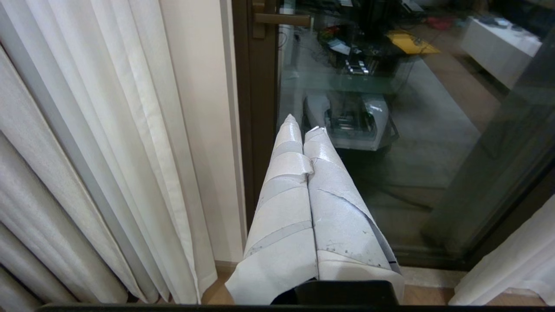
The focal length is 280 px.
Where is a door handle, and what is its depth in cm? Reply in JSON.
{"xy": [262, 18], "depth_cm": 57.2}
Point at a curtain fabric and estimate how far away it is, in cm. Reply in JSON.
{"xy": [517, 267], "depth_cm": 86.3}
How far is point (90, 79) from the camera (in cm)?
45.6
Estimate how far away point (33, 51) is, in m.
0.449
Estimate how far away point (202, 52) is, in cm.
58.7
